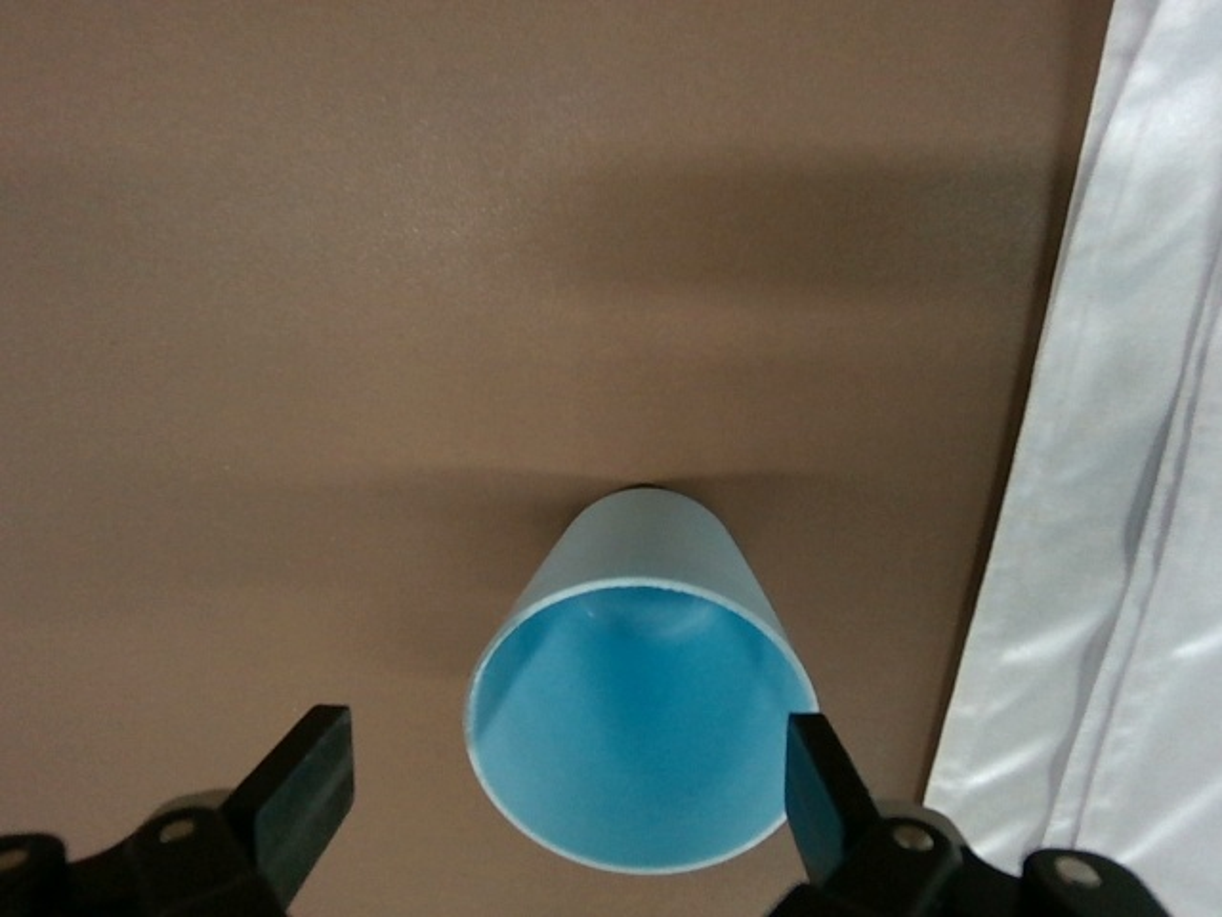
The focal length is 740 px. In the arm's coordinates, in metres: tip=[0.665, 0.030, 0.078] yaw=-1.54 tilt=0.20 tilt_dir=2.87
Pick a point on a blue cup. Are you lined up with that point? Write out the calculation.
Blue cup: at (638, 686)
Going straight down, the gripper lands at: (599, 594)
Offset right in the image: about 0.013 m
Offset up in the image: about -0.019 m
Image right, in the arm's axes = (cos(yaw), sin(yaw)) = (cos(-1.54), sin(-1.54)) = (0.031, -1.000)
Image up, in the arm's axes = (-sin(yaw), cos(yaw)) = (1.000, 0.031)
Move = offset right * image right + offset up * image up = 0.013 * (0.031, -1.000) + (-0.019) * (1.000, 0.031) = (-0.019, -0.014) m
Target = tip + move = (0.665, 0.030) + (-0.019, -0.014) = (0.646, 0.016) m
Distance to move = sqrt((-0.019)^2 + (-0.014)^2) = 0.024 m
Lined up (within 0.02 m)? 0.024 >= 0.02, so no
